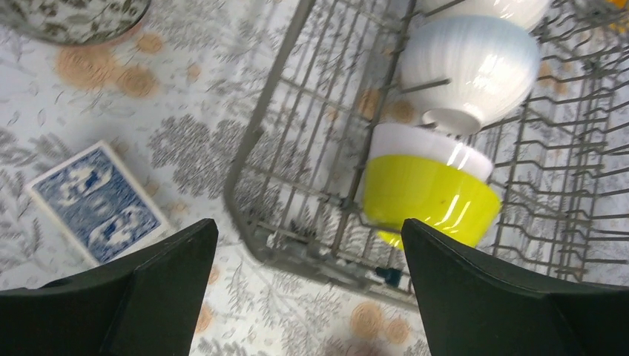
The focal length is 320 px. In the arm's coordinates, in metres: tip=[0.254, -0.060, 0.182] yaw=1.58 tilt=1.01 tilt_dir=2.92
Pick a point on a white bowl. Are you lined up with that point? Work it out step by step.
White bowl: at (475, 50)
Where the gripper would land if it went straight down: (254, 216)
Error right in the image ≈ 0.148 m
Error up in the image ≈ 0.131 m
Image right, in the arm's axes = (cos(yaw), sin(yaw)) = (cos(1.58), sin(1.58)) = (-0.009, 1.000)
Image up, in the arm's axes = (-sin(yaw), cos(yaw)) = (-1.000, -0.009)
Move = error right × image right + error up × image up = 0.148 × (-0.009, 1.000) + 0.131 × (-1.000, -0.009) = (-0.132, 0.147) m
Goal = tip + move = (0.254, -0.060) + (-0.132, 0.147) = (0.122, 0.087) m
Length of the move = √((-0.132)² + 0.147²) = 0.198 m
Lined up (within 0.02 m)? 0.198 ≥ 0.02, so no
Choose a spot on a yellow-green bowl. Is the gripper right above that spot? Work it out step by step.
Yellow-green bowl: at (417, 189)
Where the gripper would land if it went straight down: (254, 216)
Error right in the image ≈ 0.097 m
Error up in the image ≈ 0.020 m
Image right, in the arm's axes = (cos(yaw), sin(yaw)) = (cos(1.58), sin(1.58)) = (-0.009, 1.000)
Image up, in the arm's axes = (-sin(yaw), cos(yaw)) = (-1.000, -0.009)
Move = error right × image right + error up × image up = 0.097 × (-0.009, 1.000) + 0.020 × (-1.000, -0.009) = (-0.021, 0.097) m
Goal = tip + move = (0.254, -0.060) + (-0.021, 0.097) = (0.233, 0.037) m
Length of the move = √((-0.021)² + 0.097²) = 0.099 m
Lined up (within 0.02 m)? 0.099 ≥ 0.02, so no
